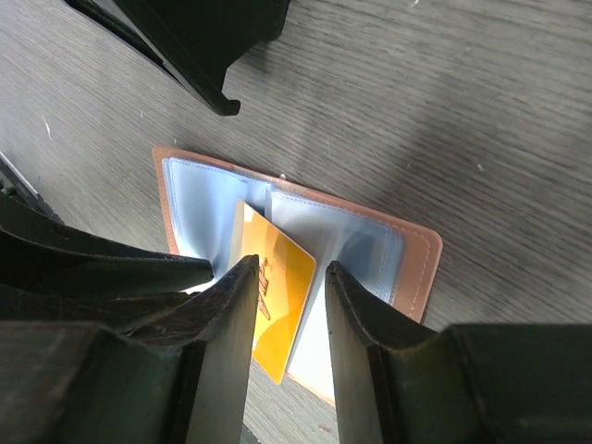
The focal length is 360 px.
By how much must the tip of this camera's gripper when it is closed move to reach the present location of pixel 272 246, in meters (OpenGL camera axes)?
(-0.009, 0.007, -0.017)

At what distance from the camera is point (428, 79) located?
0.111m

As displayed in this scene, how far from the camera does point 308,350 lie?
0.175 metres

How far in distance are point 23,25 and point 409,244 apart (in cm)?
34.5

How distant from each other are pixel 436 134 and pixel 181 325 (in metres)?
0.093

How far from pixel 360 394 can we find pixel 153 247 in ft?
0.742

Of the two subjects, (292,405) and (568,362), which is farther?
(292,405)

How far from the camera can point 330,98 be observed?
13.4 cm

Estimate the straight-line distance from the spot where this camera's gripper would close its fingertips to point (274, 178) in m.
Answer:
0.040

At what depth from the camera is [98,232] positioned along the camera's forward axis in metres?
0.319

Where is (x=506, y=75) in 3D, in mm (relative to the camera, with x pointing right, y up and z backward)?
(57, 40, -98)

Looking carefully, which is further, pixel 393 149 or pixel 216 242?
pixel 216 242

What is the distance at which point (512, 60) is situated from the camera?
0.316ft

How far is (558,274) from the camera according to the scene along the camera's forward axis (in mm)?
105

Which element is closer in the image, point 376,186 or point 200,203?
point 376,186

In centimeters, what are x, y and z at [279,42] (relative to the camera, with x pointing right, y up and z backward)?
(-0.7, 7.0, -14.1)

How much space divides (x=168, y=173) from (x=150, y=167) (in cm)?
3.9

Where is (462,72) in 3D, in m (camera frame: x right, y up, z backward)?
(0.048, 0.043, -0.105)

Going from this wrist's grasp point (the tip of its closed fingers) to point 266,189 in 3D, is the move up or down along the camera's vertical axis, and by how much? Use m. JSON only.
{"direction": "up", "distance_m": 0.033}

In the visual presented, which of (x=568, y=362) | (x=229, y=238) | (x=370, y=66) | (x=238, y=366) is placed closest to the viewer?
(x=568, y=362)

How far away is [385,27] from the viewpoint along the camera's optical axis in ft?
0.376

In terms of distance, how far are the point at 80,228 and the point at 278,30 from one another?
0.299 meters

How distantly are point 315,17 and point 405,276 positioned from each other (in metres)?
0.099

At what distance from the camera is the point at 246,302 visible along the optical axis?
11.2 centimetres

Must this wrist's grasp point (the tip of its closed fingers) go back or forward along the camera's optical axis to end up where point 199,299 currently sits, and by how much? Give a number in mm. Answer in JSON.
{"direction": "back", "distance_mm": 53}

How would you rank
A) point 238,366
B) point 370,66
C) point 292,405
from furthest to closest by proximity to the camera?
point 292,405 > point 370,66 > point 238,366

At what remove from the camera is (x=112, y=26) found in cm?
14.9
